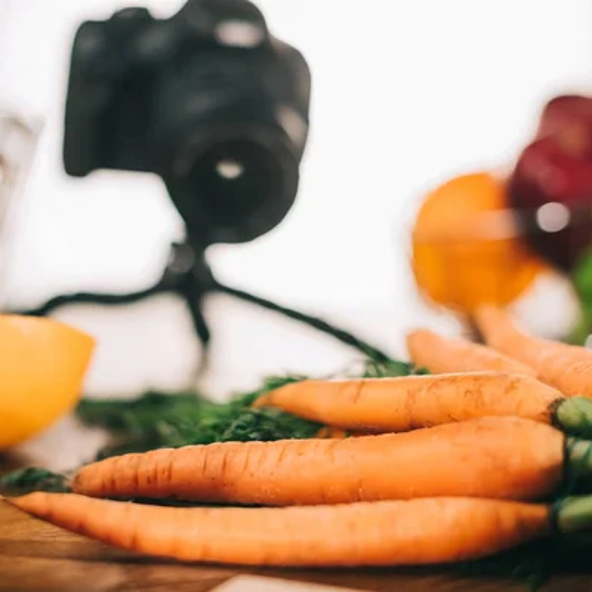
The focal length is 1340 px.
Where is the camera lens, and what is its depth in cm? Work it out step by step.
Location: (228, 144)
Edge pixels: (218, 49), (239, 241)
Span in the image = sqrt((239 - 218)^2 + (241 - 49)^2) = 193 px
True span ≈ 9.1 cm
Distance from the camera = focal length * true span / span in the image = 1340 * 9.1 / 193 = 63.2 cm
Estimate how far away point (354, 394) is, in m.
0.460
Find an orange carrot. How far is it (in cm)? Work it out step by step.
Location: (302, 529)
Edge pixels: (14, 502), (546, 533)
Span in the image = sqrt((546 - 14)^2 + (533 - 502)^2) = 533 px
True span ≈ 16.4 cm
Distance from the camera = focal length * true span / span in the image = 1340 * 16.4 / 533 = 41.2 cm
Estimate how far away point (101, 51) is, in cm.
67.6
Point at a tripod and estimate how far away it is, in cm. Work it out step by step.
Location: (194, 292)
Edge pixels: (19, 313), (387, 357)
Span in the image = sqrt((387 - 19)^2 + (357 - 313)^2) = 371 px
True span ≈ 22.2 cm
Distance from the camera = focal length * true span / span in the image = 1340 * 22.2 / 371 = 80.2 cm
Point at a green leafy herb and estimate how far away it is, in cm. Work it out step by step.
Location: (206, 416)
Edge pixels: (85, 422), (425, 372)
Span in the image = sqrt((425 - 85)^2 + (422 - 372)^2) = 344 px
True span ≈ 13.4 cm
Distance from the camera = focal length * true span / span in the image = 1340 * 13.4 / 344 = 52.2 cm
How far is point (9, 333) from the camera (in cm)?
51.0
